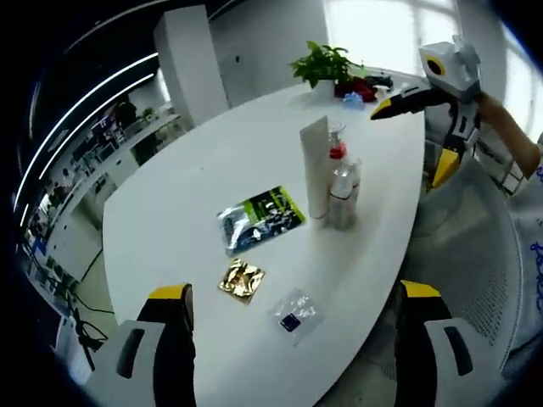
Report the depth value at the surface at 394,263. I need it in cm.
I'd estimate 24.6 cm.
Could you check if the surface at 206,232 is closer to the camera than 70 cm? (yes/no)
Yes
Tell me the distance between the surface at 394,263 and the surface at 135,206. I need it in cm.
It comes to 77.2 cm.
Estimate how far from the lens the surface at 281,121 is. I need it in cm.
I'd say 70.7 cm.
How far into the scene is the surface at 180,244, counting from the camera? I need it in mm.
Looks like 336 mm.
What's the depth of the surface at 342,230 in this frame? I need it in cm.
Looks like 30.6 cm.
